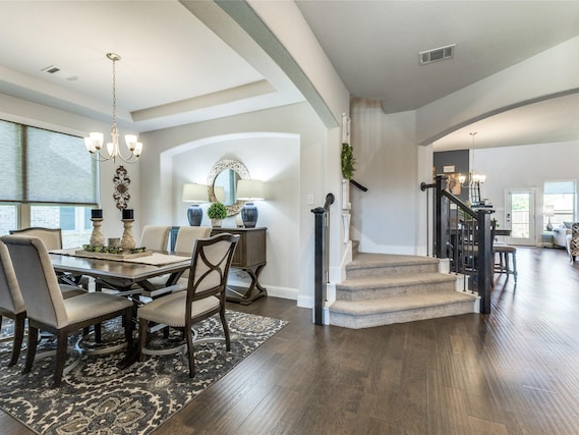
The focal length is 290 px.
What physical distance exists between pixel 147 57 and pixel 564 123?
6.91 metres

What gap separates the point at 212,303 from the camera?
2356mm

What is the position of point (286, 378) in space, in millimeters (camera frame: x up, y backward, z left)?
(-1154, -2047, 25)

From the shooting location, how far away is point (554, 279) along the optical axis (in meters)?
5.09

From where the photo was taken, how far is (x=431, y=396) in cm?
186

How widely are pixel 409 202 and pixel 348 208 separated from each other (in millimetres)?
1200

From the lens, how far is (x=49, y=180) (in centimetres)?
375

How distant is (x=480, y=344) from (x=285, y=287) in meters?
2.29

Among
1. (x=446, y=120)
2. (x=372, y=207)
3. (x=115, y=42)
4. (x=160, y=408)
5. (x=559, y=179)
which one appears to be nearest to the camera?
(x=160, y=408)

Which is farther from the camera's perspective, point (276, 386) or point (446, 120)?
point (446, 120)

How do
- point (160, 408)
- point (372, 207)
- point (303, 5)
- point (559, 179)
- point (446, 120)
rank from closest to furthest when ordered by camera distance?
point (160, 408) < point (303, 5) < point (446, 120) < point (372, 207) < point (559, 179)

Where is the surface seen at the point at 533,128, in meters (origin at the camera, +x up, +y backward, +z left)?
(1.74, -5.76, -4.78)

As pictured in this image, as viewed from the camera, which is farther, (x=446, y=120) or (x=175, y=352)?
(x=446, y=120)

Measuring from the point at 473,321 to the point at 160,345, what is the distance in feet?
10.5

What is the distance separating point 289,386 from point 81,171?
4.17 metres

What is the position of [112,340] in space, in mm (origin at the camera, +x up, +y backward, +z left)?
(-1156, -2619, 1665)

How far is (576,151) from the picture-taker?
9430mm

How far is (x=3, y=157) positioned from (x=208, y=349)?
3459 mm

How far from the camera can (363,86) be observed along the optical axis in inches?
142

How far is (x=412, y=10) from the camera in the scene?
2.24m

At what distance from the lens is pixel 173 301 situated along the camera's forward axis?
2240 mm

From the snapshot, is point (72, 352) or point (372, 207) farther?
point (372, 207)

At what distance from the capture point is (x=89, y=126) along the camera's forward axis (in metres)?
4.17
